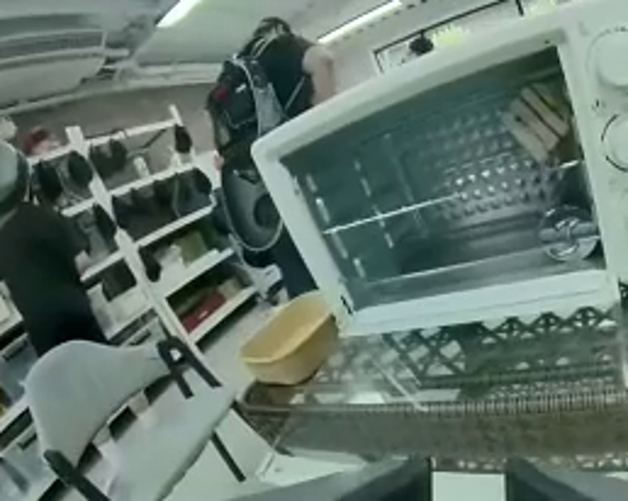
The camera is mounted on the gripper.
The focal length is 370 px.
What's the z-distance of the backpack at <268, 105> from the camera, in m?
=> 1.66 meters.
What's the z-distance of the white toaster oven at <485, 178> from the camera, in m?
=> 0.53 meters.
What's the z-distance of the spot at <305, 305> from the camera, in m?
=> 0.60 meters.
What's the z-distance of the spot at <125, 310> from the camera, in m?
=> 2.79 meters.
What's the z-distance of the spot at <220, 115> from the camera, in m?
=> 1.73 meters.
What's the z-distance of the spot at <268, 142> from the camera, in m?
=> 0.44 meters.
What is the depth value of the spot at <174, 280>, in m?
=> 3.16 meters.
